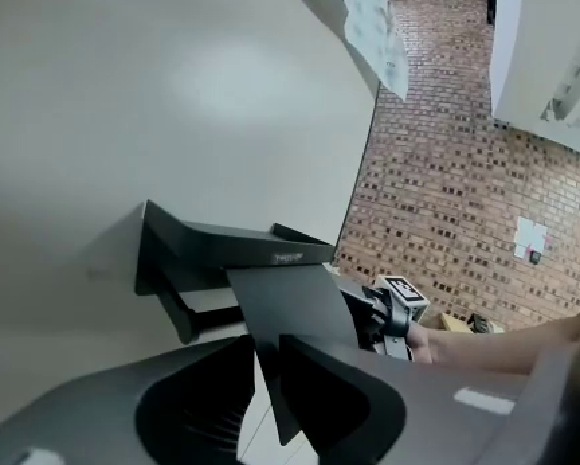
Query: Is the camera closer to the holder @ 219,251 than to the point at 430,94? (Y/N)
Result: Y
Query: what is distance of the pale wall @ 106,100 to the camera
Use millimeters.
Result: approximately 102 mm
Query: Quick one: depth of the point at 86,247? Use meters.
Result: approximately 0.118 m
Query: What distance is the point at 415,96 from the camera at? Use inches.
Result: approximately 74.6 in
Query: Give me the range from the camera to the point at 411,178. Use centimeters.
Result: approximately 184.5 cm
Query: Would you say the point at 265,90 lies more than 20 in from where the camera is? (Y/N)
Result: N
